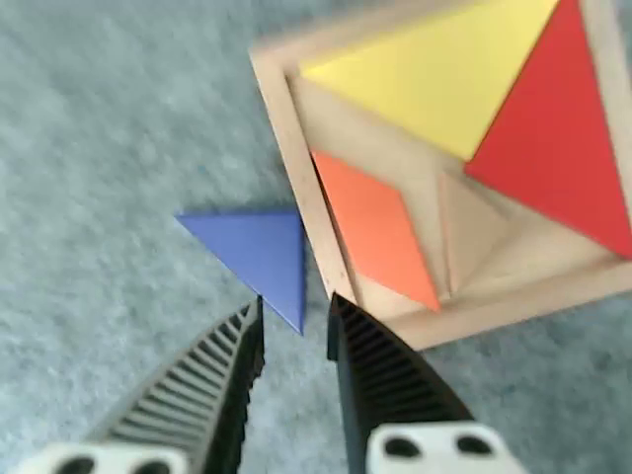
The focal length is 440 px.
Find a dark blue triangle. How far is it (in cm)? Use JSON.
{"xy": [259, 259], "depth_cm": 17.4}
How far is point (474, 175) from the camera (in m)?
0.161
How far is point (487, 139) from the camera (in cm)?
15.7
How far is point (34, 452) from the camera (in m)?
0.204
